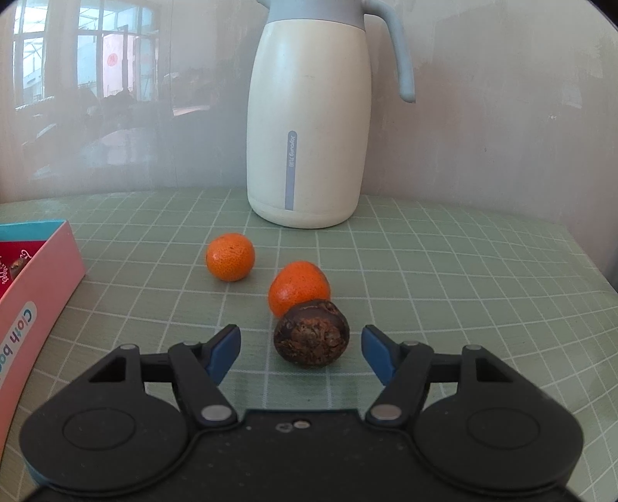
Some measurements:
Input: Which one's further back, the spot at pixel (61, 345) or the spot at pixel (386, 141)?
Output: the spot at pixel (386, 141)
Input: How much distance separates the camera from the spot at pixel (429, 63)? Measure in mm.
Output: 294 millimetres
Input: What distance separates the spot at pixel (86, 234) from the camera? Measure in mm.
Output: 271 millimetres
Input: Okay, the spot at pixel (151, 72) versus the spot at pixel (115, 321): which one's closer to the camera?
Output: the spot at pixel (115, 321)
Input: Less than 100 millimetres between the lens and the spot at pixel (335, 164)? (Y/N)
Output: N
